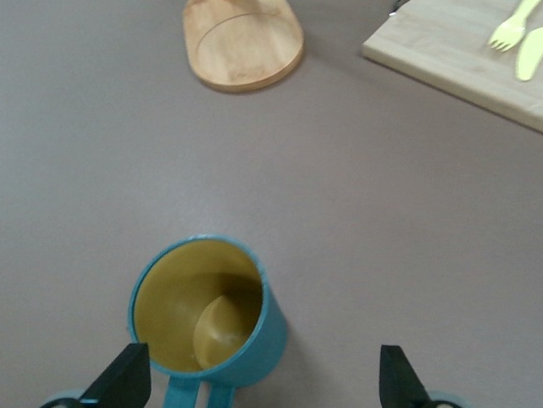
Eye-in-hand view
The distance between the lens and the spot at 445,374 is 265 millimetres.
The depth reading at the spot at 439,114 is 383 millimetres.
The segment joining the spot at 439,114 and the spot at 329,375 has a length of 267 millimetres.
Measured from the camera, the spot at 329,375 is 279 millimetres away.
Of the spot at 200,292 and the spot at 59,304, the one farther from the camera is the spot at 59,304.
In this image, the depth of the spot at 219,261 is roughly 273 millimetres.
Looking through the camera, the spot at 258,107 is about 431 millimetres away.
